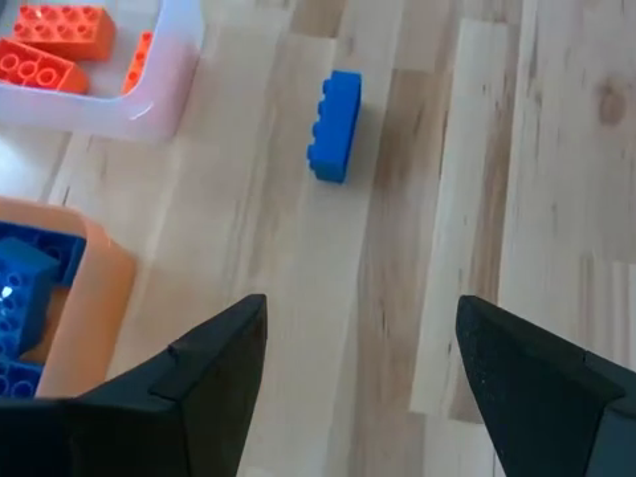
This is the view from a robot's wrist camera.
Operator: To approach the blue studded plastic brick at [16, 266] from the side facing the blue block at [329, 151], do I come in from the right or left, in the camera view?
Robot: right
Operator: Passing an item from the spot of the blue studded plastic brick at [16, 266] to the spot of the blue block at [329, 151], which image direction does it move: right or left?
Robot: right
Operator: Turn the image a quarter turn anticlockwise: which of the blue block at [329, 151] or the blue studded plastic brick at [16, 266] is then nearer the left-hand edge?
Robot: the blue block
